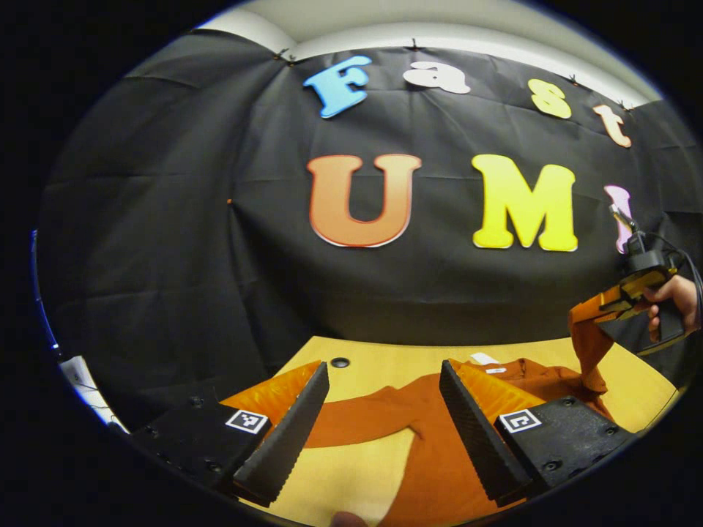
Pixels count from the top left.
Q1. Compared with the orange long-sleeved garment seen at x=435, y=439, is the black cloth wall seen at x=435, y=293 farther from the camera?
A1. Yep.

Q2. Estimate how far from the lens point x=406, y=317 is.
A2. ~62.0 centimetres.

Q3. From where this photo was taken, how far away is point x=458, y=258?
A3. ~54.2 centimetres.

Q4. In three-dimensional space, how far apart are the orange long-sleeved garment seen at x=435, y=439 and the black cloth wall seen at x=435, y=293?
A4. ~40.7 centimetres.

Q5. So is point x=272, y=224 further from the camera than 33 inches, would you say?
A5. Nope.

